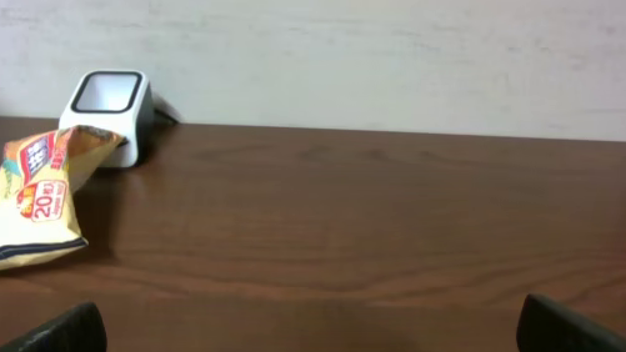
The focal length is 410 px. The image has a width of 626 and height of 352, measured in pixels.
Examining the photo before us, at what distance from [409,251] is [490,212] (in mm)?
123

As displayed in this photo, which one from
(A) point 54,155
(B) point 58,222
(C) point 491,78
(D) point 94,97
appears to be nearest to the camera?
(B) point 58,222

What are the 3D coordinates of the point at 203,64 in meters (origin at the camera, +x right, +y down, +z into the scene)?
(-0.154, -0.157, 0.571)

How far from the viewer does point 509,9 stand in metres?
0.539

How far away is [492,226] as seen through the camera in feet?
1.354

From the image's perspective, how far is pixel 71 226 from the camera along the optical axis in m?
0.305

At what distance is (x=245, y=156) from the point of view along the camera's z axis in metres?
0.527

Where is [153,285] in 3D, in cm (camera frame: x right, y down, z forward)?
(-13.0, 8.9, 32.2)

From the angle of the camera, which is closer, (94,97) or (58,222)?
(58,222)

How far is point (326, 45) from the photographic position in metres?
0.560

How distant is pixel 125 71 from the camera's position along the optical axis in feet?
1.725

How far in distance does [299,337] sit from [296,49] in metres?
0.401

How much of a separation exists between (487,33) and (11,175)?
22.89 inches

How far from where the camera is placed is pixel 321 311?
30.7 cm

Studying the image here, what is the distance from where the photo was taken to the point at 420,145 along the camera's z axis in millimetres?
579

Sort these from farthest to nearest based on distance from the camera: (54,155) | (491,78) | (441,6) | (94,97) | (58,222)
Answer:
(491,78), (441,6), (94,97), (54,155), (58,222)

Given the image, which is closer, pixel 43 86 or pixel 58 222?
pixel 58 222

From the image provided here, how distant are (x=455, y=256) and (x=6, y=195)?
416 mm

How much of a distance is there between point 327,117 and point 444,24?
201 mm

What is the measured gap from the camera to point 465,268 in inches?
14.00

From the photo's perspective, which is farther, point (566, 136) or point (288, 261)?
point (566, 136)

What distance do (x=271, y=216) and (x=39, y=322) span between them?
0.699 ft

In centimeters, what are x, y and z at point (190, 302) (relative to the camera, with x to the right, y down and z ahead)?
(-9.5, 9.8, 30.8)
